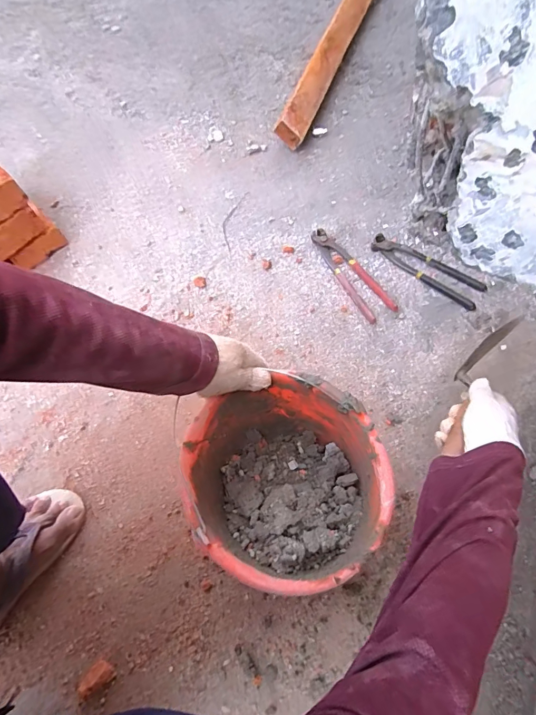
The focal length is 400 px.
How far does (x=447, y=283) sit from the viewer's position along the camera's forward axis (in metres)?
0.705

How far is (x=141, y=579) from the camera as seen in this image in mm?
548

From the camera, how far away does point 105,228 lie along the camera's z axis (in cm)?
87.4

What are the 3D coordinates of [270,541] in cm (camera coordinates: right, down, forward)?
(0.5, 21.2, 43.5)

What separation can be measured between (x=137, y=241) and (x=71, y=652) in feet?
2.308

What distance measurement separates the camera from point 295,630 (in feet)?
1.603

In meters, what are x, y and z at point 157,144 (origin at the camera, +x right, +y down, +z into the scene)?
(-0.237, -0.463, 0.968)

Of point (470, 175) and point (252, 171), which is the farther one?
point (252, 171)

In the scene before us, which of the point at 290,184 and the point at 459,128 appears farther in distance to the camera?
the point at 290,184

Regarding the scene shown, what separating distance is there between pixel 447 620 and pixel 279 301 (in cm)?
57.5

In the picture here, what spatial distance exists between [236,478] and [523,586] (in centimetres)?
40.9

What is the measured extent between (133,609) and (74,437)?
11.02 inches

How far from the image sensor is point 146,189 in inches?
36.04

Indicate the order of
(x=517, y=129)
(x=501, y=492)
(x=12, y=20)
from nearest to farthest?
(x=501, y=492), (x=517, y=129), (x=12, y=20)

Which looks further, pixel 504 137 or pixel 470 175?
pixel 470 175

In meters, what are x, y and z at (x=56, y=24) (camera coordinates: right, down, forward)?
(-0.549, -0.870, 1.216)

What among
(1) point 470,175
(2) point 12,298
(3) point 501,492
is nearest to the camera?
(2) point 12,298

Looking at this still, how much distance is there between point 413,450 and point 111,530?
46.5cm

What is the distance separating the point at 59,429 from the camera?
0.671 meters

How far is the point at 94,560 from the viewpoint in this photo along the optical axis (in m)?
0.566

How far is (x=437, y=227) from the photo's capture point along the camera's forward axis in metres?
0.738

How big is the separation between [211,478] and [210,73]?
1020 mm

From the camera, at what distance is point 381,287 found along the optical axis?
72.4 cm
